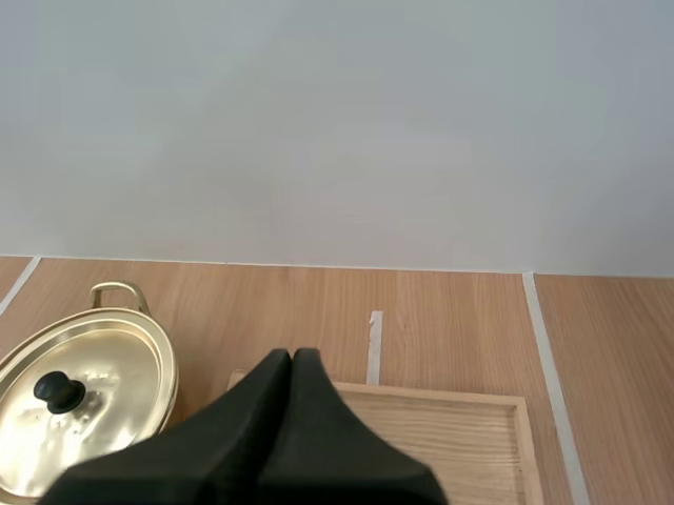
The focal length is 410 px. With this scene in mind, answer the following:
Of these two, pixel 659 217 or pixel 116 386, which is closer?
pixel 116 386

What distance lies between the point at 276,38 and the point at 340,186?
0.461 ft

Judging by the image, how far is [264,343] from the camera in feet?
1.392

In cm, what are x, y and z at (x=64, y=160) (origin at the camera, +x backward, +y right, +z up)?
(-39.8, -27.1, 9.5)

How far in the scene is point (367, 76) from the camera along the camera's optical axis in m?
0.300

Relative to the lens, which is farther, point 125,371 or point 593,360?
point 593,360

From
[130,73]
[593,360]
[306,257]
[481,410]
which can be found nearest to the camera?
[130,73]

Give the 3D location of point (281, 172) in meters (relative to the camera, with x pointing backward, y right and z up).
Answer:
(-0.380, -0.054, 0.079)

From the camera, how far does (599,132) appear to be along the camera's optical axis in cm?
31.3

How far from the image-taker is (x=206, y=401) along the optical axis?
0.389 m

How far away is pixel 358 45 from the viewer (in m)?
0.284

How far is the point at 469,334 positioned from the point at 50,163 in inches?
17.82

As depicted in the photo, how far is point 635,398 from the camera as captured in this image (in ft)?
1.161

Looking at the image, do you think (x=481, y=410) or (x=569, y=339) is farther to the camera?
(x=569, y=339)

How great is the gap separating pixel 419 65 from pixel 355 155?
92 mm

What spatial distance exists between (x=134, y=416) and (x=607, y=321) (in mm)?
439

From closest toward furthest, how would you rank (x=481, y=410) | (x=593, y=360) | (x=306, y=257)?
(x=481, y=410) < (x=593, y=360) < (x=306, y=257)

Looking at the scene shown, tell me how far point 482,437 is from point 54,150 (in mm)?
471

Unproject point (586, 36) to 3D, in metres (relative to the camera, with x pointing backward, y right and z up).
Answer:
(-0.263, 0.160, 0.144)

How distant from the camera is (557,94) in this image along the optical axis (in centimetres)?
29.4

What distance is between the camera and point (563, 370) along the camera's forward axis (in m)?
0.376

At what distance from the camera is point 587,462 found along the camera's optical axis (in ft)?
1.069

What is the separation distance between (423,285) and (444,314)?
42 mm
